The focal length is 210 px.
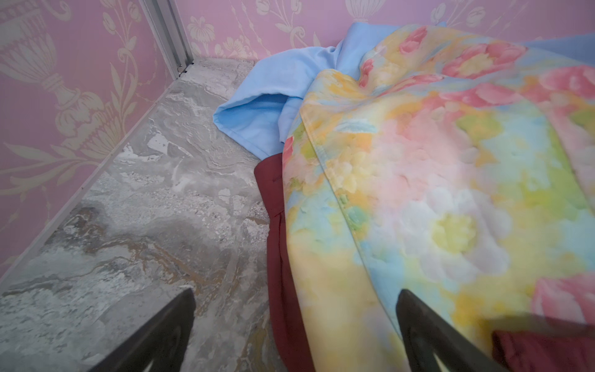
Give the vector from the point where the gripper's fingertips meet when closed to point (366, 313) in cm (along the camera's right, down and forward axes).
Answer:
(3.5, 0.8, 0.6)

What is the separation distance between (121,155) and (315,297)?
0.249 m

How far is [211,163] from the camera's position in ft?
0.730

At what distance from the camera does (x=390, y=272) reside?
0.108 meters

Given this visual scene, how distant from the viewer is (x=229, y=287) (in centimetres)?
15.3

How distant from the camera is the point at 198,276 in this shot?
15.7cm

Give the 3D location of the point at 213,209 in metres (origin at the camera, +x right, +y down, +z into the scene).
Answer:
(-0.075, 0.023, 0.190)

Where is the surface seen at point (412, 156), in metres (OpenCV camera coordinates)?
(0.067, -0.014, 0.119)

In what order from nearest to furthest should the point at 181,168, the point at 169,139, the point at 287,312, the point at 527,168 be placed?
1. the point at 527,168
2. the point at 287,312
3. the point at 181,168
4. the point at 169,139

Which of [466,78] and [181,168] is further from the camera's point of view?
[181,168]

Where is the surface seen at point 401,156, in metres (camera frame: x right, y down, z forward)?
(0.061, -0.014, 0.120)

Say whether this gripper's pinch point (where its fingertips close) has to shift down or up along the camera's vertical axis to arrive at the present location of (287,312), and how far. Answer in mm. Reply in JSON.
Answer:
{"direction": "down", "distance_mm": 30}

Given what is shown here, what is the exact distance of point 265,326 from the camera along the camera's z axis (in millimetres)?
139

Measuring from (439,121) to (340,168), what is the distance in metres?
0.062

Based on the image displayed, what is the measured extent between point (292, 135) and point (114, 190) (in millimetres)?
179

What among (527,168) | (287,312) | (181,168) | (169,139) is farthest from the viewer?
(169,139)

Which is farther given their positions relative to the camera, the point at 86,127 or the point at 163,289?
the point at 86,127

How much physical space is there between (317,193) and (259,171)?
0.094 metres

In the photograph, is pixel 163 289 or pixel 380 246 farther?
pixel 163 289

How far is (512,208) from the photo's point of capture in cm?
10.1

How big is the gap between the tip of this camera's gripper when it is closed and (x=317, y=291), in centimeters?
1.6

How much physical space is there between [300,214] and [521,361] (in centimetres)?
11.3

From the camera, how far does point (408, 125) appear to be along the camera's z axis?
0.414 feet

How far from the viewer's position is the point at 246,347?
0.133 m

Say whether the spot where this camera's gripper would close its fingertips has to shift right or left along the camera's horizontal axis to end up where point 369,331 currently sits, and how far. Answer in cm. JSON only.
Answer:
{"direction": "right", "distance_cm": 3.5}

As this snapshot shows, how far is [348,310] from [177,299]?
7.6 cm

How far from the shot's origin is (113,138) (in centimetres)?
30.0
